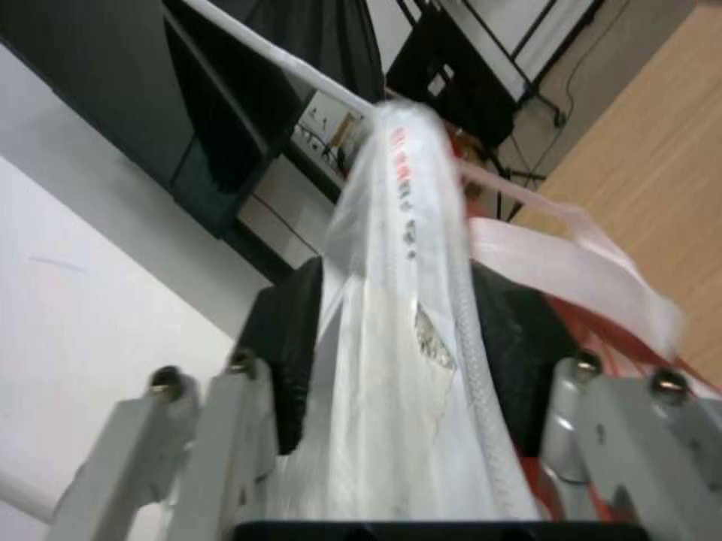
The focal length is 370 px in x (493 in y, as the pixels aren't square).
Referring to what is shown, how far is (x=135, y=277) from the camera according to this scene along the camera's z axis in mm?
762

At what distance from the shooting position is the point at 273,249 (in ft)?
3.10

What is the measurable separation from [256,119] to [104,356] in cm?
56.3

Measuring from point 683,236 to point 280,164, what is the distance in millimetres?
1065

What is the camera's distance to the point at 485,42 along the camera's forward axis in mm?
2301

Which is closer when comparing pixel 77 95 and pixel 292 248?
pixel 77 95

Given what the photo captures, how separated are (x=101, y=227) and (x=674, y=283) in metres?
0.92

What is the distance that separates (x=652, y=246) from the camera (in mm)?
377

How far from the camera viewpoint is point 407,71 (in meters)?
2.34

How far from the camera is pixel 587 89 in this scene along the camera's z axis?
191.6 cm

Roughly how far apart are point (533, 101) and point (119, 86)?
2.39 meters

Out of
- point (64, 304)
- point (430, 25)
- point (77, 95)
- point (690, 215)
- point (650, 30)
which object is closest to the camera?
point (690, 215)

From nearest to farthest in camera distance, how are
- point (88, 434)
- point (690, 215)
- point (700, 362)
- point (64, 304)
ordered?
1. point (700, 362)
2. point (690, 215)
3. point (64, 304)
4. point (88, 434)

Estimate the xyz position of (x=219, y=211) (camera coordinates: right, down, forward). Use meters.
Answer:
(-0.308, -0.097, 0.780)

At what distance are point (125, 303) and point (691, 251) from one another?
3.105 feet

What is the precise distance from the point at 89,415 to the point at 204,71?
2.389ft

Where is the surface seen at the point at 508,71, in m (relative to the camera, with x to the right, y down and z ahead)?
(0.951, -0.983, 2.363)

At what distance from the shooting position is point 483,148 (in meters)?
2.52

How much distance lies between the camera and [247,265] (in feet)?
3.03

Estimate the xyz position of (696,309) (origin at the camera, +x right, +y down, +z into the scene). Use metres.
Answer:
(0.291, 0.024, 0.315)

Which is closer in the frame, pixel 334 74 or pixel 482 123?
pixel 334 74

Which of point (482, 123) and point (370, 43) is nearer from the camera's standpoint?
point (370, 43)

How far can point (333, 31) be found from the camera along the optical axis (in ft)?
3.34
